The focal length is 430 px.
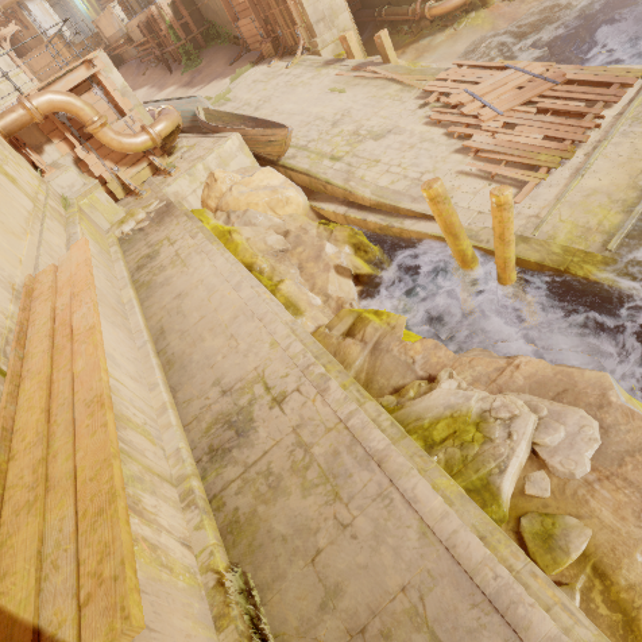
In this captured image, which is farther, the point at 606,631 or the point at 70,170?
the point at 70,170

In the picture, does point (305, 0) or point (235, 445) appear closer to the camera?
point (235, 445)

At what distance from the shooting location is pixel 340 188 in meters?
11.4

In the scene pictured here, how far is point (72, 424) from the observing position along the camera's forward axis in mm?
2668

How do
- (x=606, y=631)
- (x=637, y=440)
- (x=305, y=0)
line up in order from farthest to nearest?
(x=305, y=0) → (x=637, y=440) → (x=606, y=631)

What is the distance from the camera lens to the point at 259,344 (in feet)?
17.4

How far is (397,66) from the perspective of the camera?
1436cm

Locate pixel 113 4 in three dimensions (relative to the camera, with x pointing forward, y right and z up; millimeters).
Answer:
(24182, -12085, 18522)

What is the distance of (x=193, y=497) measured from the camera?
13.1ft

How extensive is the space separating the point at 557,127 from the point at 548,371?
23.6 feet

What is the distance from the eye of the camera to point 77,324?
3.57 m

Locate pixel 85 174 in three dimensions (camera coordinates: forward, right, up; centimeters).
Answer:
(1240, -680, 428)

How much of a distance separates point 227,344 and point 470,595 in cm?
380

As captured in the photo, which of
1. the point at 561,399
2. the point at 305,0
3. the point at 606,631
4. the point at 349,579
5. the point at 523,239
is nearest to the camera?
the point at 349,579

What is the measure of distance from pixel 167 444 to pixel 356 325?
3688 millimetres

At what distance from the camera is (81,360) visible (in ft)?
10.2

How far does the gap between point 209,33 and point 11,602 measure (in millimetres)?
26152

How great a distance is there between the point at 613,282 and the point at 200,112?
47.0 feet

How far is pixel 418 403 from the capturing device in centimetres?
521

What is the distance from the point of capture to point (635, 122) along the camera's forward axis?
8.93 meters

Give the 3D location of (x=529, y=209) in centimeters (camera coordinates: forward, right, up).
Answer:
(854, 426, 229)

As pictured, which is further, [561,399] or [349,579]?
[561,399]

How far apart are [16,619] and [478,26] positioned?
2231cm
